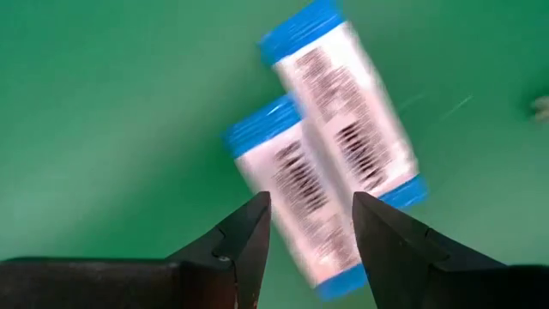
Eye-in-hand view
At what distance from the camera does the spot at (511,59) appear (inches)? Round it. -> 5 in
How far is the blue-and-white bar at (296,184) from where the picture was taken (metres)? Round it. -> 0.12 m
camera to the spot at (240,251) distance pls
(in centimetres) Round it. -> 7 cm
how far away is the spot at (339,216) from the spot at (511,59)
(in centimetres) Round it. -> 10 cm
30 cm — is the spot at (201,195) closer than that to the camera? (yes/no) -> yes
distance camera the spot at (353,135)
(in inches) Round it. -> 4 in
